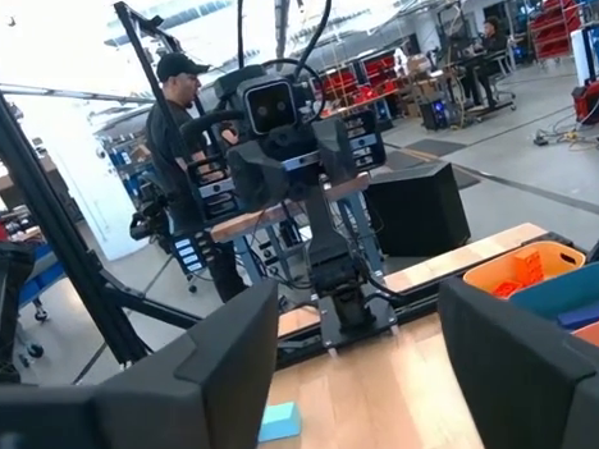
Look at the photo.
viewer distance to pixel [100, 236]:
506.8 cm
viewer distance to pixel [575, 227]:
234.5 cm
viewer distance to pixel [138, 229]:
187.5 cm
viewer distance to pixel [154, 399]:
4.5 cm
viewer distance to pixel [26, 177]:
59.3 cm
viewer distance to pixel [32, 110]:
459.8 cm
